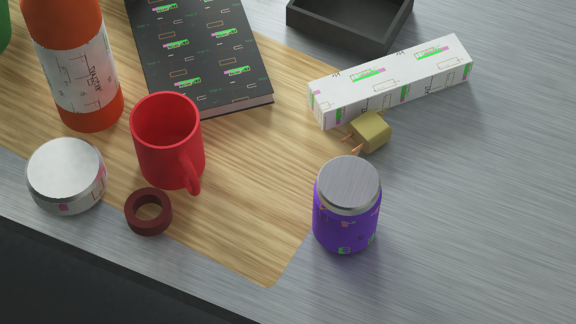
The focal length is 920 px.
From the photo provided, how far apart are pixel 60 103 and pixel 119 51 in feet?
0.429

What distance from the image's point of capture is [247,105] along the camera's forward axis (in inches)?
41.98

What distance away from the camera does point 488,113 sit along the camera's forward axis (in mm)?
1066

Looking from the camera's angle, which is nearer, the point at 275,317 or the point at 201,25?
the point at 275,317

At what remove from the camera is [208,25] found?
1.110m

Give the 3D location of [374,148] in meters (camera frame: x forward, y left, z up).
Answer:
(1.031, -0.097, 0.015)

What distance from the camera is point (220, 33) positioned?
43.44 inches

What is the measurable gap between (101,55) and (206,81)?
143mm

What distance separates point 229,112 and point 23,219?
0.260 meters

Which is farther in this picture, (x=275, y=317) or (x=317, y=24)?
(x=317, y=24)

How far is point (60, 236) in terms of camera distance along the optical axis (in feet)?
3.219

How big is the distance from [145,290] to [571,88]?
0.989 meters

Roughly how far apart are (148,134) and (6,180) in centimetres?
16.6

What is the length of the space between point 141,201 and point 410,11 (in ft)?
1.364

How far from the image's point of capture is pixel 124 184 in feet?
3.330

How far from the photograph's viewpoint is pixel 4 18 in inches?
42.54

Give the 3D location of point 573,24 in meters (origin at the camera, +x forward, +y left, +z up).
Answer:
(1.138, -0.355, 0.170)

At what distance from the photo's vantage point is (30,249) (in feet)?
6.012

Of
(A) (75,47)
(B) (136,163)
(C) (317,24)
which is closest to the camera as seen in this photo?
(A) (75,47)

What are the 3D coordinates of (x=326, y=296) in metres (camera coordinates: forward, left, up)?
(0.944, -0.039, -0.139)

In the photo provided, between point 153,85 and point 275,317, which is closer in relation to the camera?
point 275,317

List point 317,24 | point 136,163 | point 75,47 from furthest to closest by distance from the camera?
point 317,24 > point 136,163 > point 75,47

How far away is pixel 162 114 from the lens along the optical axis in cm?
100.8
